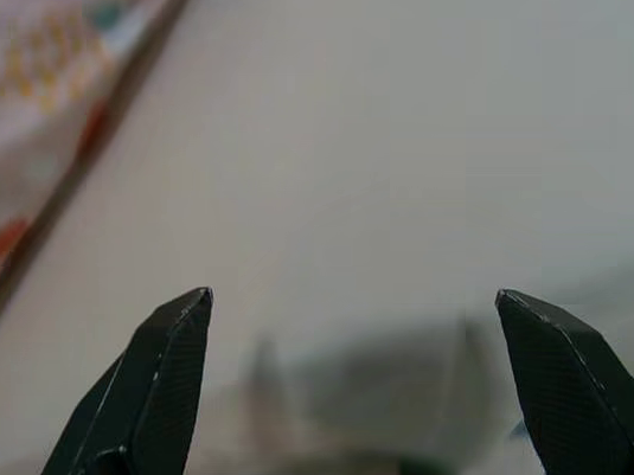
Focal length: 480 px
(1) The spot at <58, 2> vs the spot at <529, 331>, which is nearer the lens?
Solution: spot at <529, 331>
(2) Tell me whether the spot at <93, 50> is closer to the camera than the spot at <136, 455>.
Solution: no
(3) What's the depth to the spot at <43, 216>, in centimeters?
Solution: 28.6
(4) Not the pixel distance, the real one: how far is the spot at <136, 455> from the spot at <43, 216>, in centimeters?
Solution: 26.2
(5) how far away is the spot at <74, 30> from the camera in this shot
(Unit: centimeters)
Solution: 26.1
